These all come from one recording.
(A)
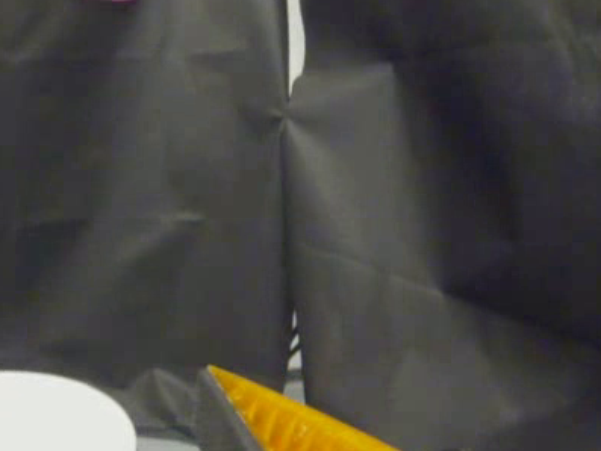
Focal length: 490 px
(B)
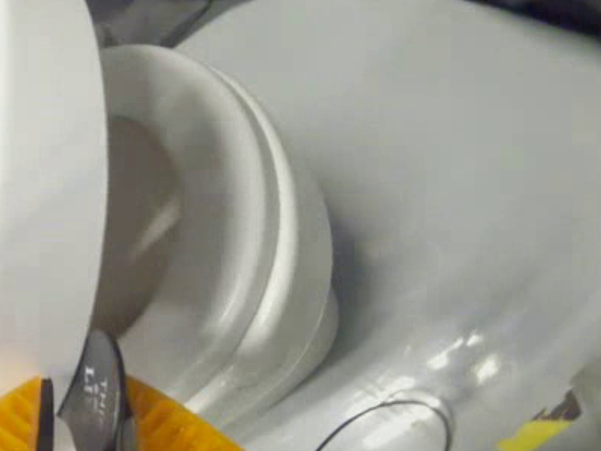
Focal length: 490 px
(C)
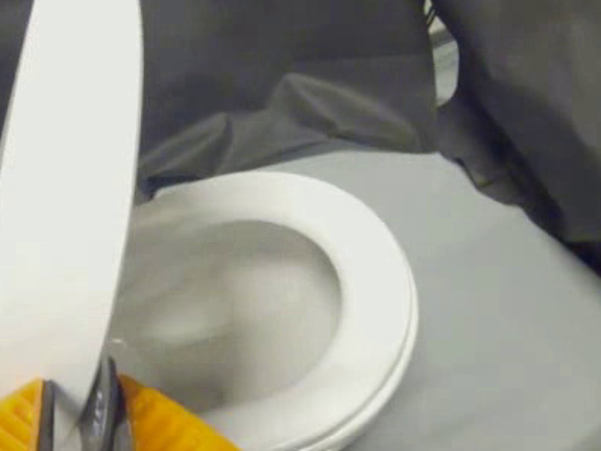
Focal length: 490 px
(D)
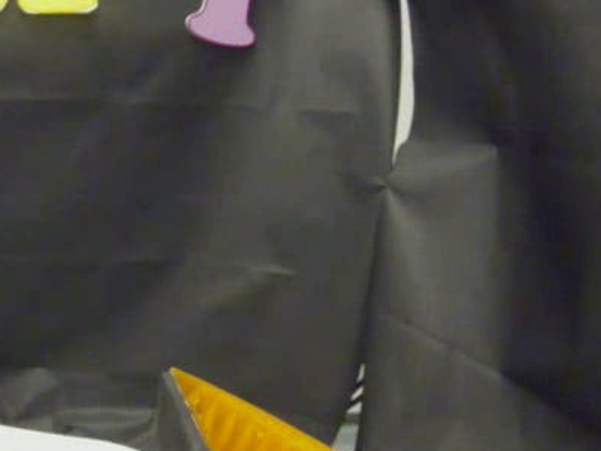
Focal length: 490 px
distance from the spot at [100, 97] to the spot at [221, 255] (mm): 417
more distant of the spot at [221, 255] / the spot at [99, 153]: spot at [221, 255]
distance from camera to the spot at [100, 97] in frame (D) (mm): 773
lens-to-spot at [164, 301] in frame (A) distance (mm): 981
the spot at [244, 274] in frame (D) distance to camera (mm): 974
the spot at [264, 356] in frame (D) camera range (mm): 997
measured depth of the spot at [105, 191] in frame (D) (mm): 840
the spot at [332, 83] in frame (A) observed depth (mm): 773
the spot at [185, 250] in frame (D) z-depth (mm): 947
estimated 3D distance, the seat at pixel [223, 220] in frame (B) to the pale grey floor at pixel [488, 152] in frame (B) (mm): 399
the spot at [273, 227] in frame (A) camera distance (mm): 933
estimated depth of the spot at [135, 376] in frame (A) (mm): 1004
